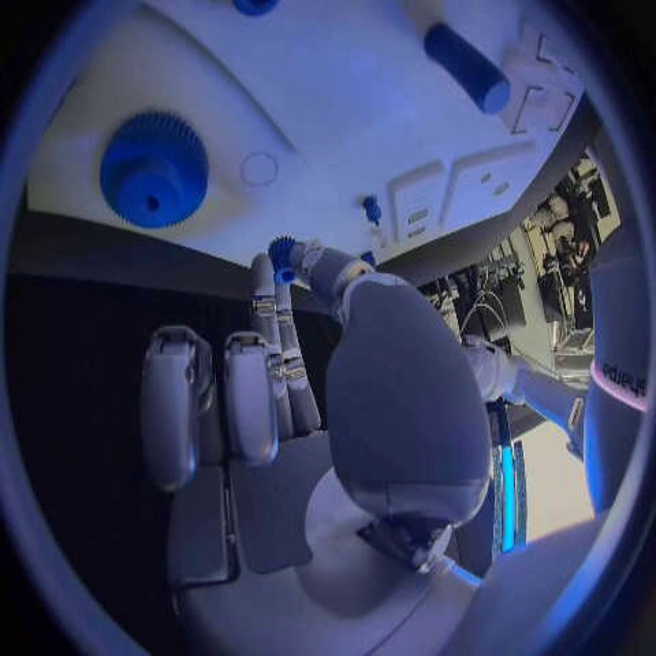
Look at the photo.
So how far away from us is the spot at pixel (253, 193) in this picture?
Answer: Around 11.0 centimetres.
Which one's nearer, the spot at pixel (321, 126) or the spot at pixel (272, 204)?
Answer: The spot at pixel (321, 126).
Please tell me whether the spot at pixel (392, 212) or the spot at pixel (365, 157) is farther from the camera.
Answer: The spot at pixel (392, 212).
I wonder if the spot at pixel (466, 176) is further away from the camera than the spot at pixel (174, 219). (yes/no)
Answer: Yes.
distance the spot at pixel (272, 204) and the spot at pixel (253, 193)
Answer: Around 1.8 centimetres.
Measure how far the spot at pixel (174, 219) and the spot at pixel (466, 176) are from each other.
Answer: Around 23.2 centimetres.
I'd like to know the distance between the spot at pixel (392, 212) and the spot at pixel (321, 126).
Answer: Around 12.4 centimetres.
